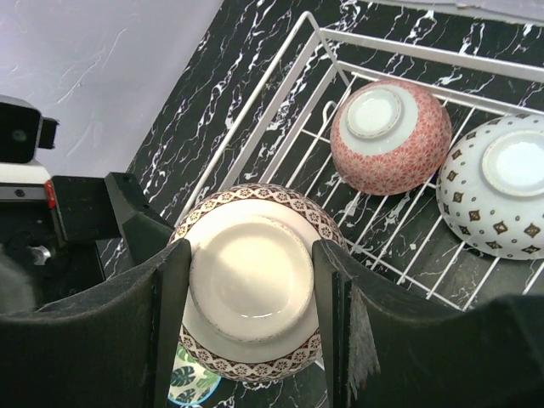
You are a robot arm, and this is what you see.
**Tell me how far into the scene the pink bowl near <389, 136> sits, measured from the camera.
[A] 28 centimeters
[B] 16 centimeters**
A

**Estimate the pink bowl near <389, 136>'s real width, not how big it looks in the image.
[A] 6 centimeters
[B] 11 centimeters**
B

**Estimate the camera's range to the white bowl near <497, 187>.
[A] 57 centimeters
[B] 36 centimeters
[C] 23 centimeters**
C

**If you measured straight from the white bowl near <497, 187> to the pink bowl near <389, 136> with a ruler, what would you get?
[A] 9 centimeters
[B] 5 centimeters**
A

